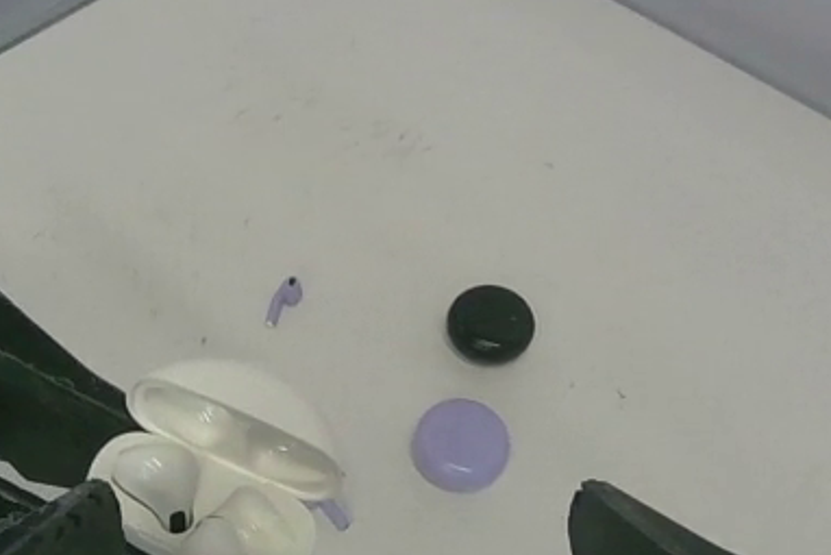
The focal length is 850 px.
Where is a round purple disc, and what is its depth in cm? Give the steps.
Position in the image: (462, 447)
Edge pixels: (412, 445), (507, 445)
Span in the image = 507 − 412 = 95 px
Physical span ≈ 4.9 cm
Distance = focal length × physical span / span in the image = 850 × 4.9 / 95 = 43.8 cm
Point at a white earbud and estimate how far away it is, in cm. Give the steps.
Position in the image: (157, 475)
Edge pixels: (132, 448), (192, 505)
Span in the image = √((192 − 132)² + (505 − 448)²) = 83 px
Physical span ≈ 1.6 cm
Distance = focal length × physical span / span in the image = 850 × 1.6 / 83 = 16.4 cm
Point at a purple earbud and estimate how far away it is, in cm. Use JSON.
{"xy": [288, 297], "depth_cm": 49.1}
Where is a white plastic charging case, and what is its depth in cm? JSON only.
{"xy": [253, 436], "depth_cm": 17.0}
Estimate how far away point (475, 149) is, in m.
0.563
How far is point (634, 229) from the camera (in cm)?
53.1
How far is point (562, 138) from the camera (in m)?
0.570
